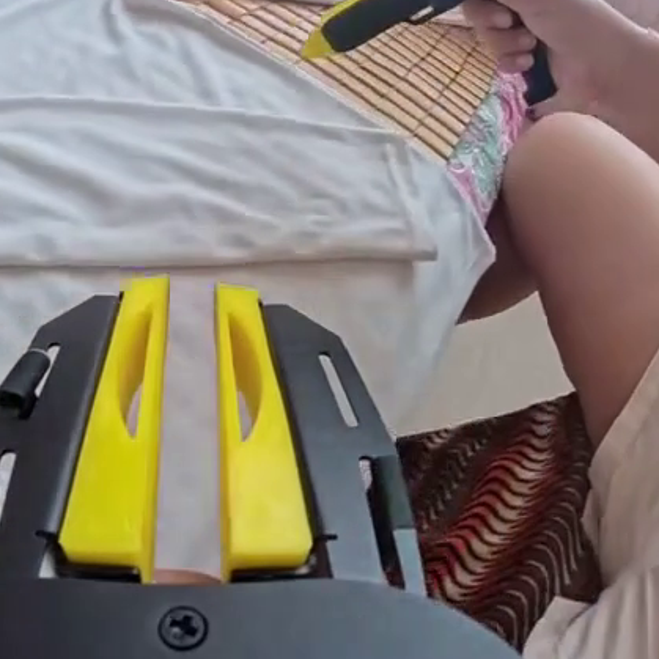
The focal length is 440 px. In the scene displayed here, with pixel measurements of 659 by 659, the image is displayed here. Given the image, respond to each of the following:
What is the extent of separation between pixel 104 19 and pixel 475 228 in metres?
0.402

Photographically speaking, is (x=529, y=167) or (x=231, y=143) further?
(x=529, y=167)

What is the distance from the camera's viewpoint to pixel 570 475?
36.5cm

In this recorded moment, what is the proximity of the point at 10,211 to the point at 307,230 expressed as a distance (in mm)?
200

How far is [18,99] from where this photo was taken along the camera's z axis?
24.7 cm

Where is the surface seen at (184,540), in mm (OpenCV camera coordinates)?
(-69, 112, 211)

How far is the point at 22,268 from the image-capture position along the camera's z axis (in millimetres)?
215

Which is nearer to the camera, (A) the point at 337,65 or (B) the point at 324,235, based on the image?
(B) the point at 324,235

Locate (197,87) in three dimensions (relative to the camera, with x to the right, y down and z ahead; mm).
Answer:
(-99, -197, 315)

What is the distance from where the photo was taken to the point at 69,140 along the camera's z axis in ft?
0.836

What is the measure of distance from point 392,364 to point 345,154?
0.549ft

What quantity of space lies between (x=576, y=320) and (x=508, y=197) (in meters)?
0.163

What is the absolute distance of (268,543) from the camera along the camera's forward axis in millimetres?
65

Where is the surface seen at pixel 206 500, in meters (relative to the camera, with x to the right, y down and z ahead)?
(-0.061, 0.092, 0.221)

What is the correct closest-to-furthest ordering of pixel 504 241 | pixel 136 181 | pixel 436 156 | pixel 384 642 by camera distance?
1. pixel 384 642
2. pixel 136 181
3. pixel 436 156
4. pixel 504 241

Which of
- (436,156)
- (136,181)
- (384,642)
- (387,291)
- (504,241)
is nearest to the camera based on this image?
(384,642)

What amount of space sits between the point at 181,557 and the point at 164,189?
0.226 metres

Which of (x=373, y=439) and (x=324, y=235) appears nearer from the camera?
(x=373, y=439)

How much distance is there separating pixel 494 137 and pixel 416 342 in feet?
0.966

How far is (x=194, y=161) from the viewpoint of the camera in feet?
0.941

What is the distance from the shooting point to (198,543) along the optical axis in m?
0.213

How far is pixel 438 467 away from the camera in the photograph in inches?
21.16

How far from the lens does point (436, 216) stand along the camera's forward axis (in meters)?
0.371
